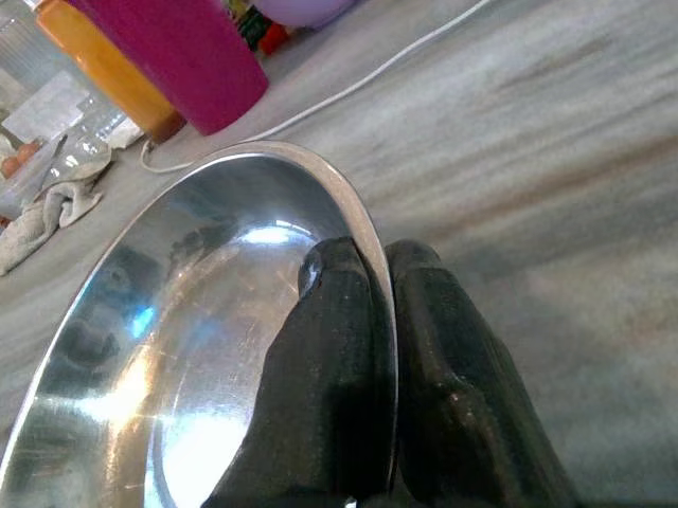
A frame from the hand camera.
> Could you tell me how far apart the spot at pixel (619, 142) and the bowl @ (201, 348) really are?
Approximately 0.152 m.
> Which is farther away in this picture, the bowl @ (201, 348) or the spot at pixel (300, 52)?
The spot at pixel (300, 52).
> Along the viewing direction, how far away is the spot at pixel (606, 139)?
Approximately 0.120 m.
> Camera distance of the spot at pixel (512, 318)?
Approximately 0.099 m.
